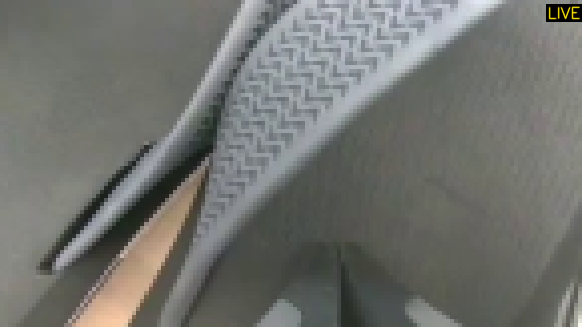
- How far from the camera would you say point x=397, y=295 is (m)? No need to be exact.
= 0.07
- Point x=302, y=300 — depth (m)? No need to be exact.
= 0.07
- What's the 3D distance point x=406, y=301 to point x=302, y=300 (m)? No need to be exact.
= 0.02
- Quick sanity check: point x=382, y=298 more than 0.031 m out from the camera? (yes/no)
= Yes
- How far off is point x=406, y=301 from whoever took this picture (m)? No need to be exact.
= 0.07
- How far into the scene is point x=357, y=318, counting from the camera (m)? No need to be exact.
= 0.08
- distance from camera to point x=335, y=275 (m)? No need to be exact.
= 0.08
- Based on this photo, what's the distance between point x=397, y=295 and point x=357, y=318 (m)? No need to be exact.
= 0.01
